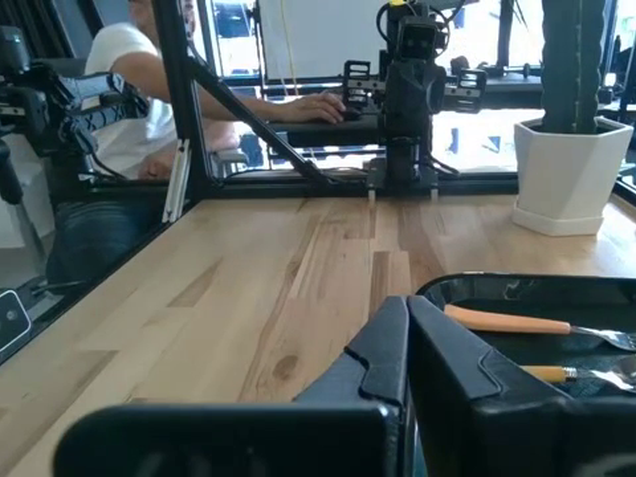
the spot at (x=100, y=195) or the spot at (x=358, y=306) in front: the spot at (x=358, y=306)
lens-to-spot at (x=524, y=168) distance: 56.6 cm
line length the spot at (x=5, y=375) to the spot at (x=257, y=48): 290.3 cm
